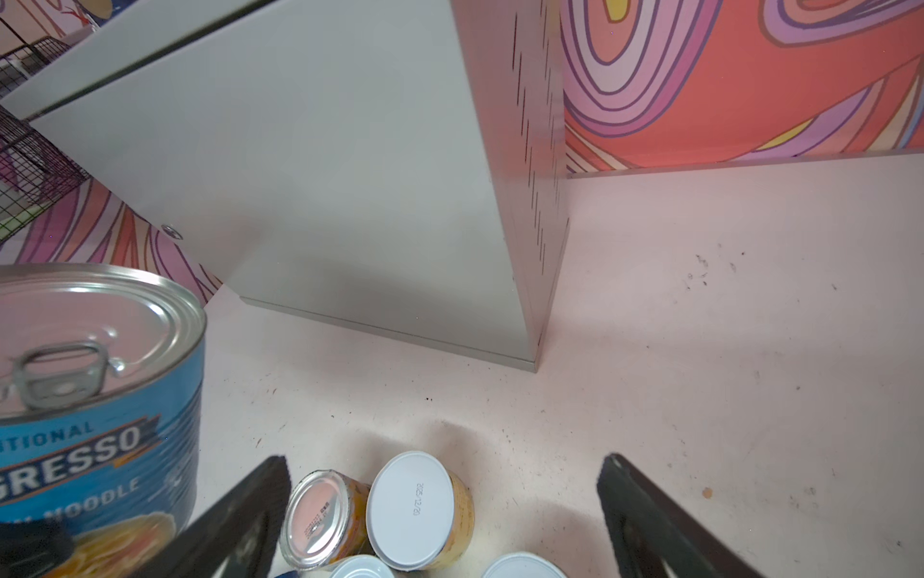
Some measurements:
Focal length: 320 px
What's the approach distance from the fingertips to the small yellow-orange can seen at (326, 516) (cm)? Around 9.4 centimeters
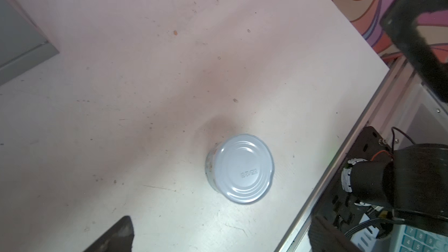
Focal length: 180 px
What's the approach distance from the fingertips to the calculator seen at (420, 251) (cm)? Around 11.0 centimeters
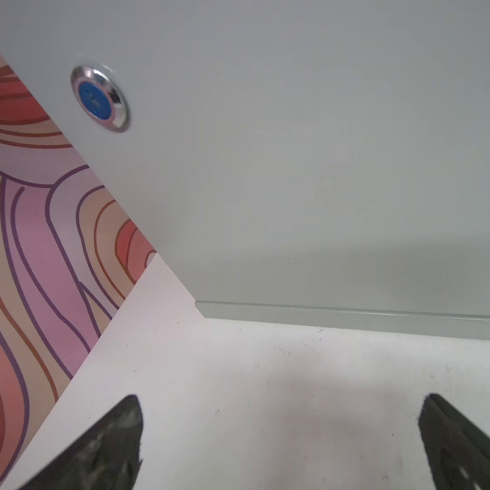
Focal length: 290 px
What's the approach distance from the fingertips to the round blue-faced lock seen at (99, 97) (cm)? Around 8.6 centimeters
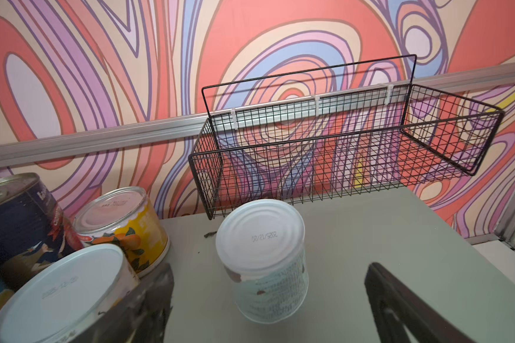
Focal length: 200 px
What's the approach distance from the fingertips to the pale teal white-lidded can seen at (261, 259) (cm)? Around 3.9 centimeters
